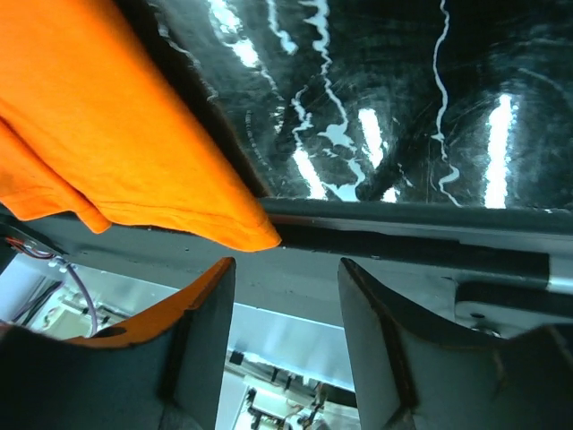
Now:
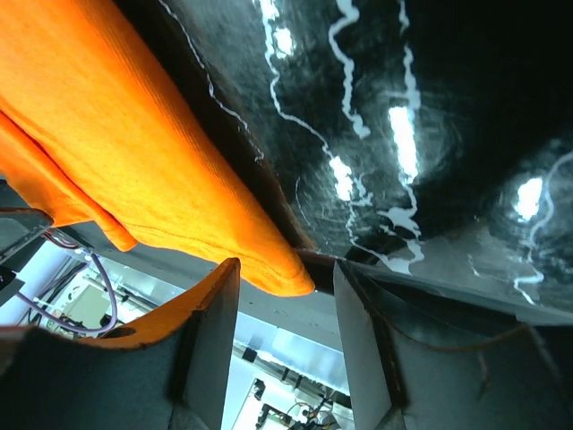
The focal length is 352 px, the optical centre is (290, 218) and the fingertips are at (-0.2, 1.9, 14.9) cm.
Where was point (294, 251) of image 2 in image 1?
[256, 199]
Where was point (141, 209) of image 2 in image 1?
[111, 182]
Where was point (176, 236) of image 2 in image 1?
[148, 208]
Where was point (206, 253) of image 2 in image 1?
[178, 222]
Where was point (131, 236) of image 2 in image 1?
[103, 216]
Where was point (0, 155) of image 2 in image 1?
out of view
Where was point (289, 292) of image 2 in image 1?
[256, 246]
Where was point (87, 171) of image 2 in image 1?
[57, 147]
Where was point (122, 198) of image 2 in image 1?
[92, 172]
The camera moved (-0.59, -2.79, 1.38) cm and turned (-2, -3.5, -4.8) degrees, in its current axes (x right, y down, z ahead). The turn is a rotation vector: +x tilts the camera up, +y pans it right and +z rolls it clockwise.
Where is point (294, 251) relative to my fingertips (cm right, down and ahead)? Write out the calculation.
In image 1: (256, 199)
Lens distortion: small
Corrected for the turn = (256, 199) rotated by (2, 3.5, 4.8) degrees = (280, 185)
Parallax in y = 185 - 251 = -66 px
Pixels from centre = 185 - 218 = -33 px
Depth = (focal length × move down - pixels from centre × move ahead) / parallax = (352 × (-2.79) - (-33) × 1.38) / (-66) = (-982.08 - (-45.54)) / (-66) = -936.54 / (-66) = 14.2 cm
Right of the camera = (x - centre x) × depth / focal length = (294 - 290) × 14.2 / 352 = 0.2 cm
Down from the camera = (y - centre y) × depth / focal length = (251 - 218) × 14.2 / 352 = 1.3 cm
From the fingertips = (right, down, depth) - fingertips = (0.2, 1.3, 14.2) - (-0.2, 1.9, 14.9) = (0.4, -0.6, -0.7) cm
Between the fingers? yes
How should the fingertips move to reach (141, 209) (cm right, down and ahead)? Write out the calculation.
In image 1: (111, 182)
Lens distortion: small
Corrected for the turn = (111, 182) rotated by (2, 3.5, 4.8) degrees = (140, 157)
Parallax in y = 157 - 209 = -52 px
Pixels from centre = 157 - 218 = -61 px
Depth = (focal length × move down - pixels from centre × move ahead) / parallax = (352 × (-2.79) - (-61) × 1.38) / (-52) = (-982.08 - (-84.18)) / (-52) = -897.9 / (-52) = 17.3 cm
Right of the camera = (x - centre x) × depth / focal length = (141 - 290) × 17.3 / 352 = -7.3 cm
Down from the camera = (y - centre y) × depth / focal length = (209 - 218) × 17.3 / 352 = -0.4 cm
From the fingertips = (right, down, depth) - fingertips = (-7.3, -0.4, 17.3) - (-0.2, 1.9, 14.9) = (-7.1, -2.3, 2.4) cm
Between the fingers? no
